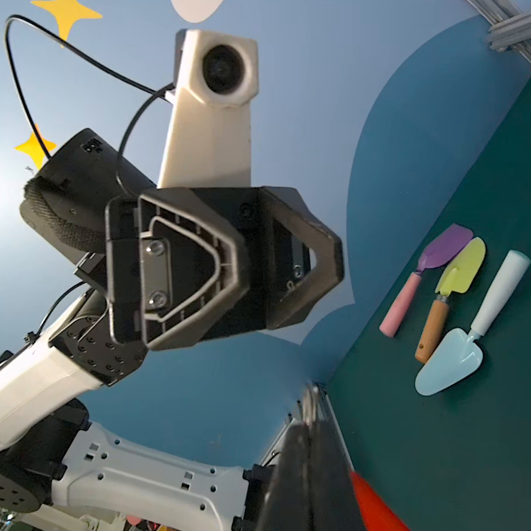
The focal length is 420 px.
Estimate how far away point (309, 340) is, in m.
0.798
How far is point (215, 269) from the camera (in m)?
0.174
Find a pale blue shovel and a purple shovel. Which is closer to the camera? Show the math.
Pale blue shovel: at (455, 361), depth ≈ 50.4 cm
Purple shovel: at (451, 242), depth ≈ 65.5 cm
Depths: 50.4 < 65.5
Closer to the camera: pale blue shovel
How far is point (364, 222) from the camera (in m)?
0.783
